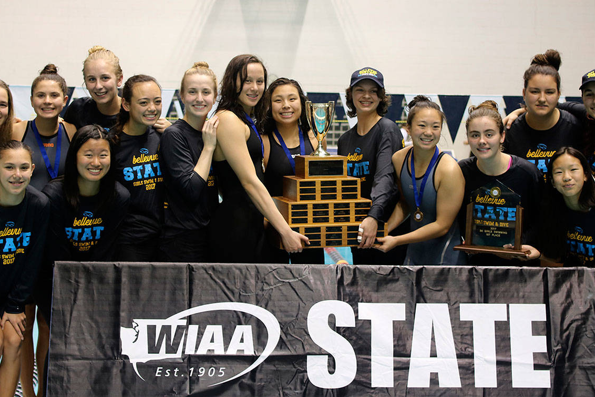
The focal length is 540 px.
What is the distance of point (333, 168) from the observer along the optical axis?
2.95m

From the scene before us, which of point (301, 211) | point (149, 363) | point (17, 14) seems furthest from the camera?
point (17, 14)

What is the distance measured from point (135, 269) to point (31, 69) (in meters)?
7.01

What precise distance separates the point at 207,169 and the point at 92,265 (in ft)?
2.45

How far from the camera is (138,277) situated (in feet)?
8.04

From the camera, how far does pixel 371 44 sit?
8673 mm

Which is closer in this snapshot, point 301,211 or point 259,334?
point 259,334

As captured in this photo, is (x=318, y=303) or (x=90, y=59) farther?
(x=90, y=59)

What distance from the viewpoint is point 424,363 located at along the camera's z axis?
7.92ft

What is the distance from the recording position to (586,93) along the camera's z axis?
10.3 feet

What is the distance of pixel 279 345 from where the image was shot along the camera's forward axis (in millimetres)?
2410

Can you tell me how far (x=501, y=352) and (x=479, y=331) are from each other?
13 centimetres

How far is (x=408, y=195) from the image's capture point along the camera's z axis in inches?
120

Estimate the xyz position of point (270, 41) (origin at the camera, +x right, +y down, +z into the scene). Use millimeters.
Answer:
(-431, -2508, 8564)

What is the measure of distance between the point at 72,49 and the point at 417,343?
7645 mm

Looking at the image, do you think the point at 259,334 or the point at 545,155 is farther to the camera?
the point at 545,155

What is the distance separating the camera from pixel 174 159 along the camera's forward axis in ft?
9.35

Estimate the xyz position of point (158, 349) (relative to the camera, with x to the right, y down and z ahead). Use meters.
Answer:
(-0.61, 0.66, 2.39)

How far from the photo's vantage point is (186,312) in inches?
95.6

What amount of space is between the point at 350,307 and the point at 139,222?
1.26 m

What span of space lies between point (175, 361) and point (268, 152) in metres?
1.36

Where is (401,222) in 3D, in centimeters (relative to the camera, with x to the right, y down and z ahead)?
(61, 14, 317)

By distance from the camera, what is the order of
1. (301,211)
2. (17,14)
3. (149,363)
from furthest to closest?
(17,14), (301,211), (149,363)
